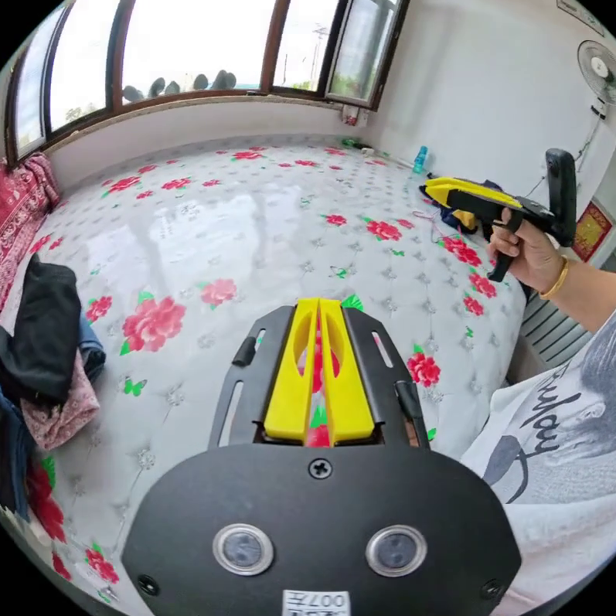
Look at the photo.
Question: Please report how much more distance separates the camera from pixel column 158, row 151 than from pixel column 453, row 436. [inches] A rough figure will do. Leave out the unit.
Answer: 23

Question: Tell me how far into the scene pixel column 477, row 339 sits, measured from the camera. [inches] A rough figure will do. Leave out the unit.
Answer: 16

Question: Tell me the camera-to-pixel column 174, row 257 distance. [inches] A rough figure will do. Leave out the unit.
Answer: 17

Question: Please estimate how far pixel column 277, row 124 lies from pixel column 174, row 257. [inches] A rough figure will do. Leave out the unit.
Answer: 49

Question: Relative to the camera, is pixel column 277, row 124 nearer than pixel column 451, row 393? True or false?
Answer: False.

